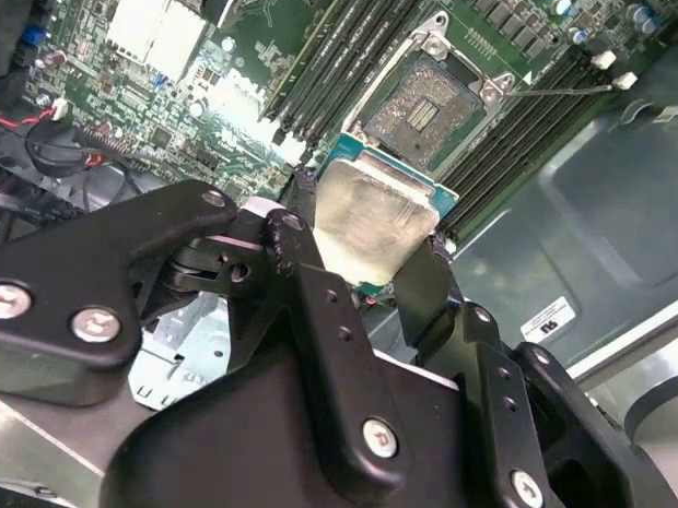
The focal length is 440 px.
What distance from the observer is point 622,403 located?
1.143 feet

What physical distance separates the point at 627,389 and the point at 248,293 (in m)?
0.361

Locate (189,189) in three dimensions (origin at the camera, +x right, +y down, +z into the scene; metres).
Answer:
(-0.035, -0.015, 0.101)

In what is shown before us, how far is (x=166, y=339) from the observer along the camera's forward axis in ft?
0.966

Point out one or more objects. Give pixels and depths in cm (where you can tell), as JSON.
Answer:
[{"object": "cpu", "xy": [369, 216], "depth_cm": 14.4}, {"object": "thin wire lever", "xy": [557, 92]}]

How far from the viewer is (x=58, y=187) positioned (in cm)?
29.1

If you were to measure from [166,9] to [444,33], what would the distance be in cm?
15.7

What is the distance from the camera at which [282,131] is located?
283 mm

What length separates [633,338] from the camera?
0.603ft

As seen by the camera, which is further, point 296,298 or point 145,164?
point 145,164

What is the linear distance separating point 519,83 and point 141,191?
0.273 metres

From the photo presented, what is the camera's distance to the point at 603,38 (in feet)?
0.789

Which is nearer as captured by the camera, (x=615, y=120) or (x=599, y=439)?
(x=599, y=439)

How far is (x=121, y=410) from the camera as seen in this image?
6.1cm

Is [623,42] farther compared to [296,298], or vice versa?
[623,42]

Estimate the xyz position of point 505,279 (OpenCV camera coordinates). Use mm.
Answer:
(106, 16, 277)

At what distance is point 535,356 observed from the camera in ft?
0.362
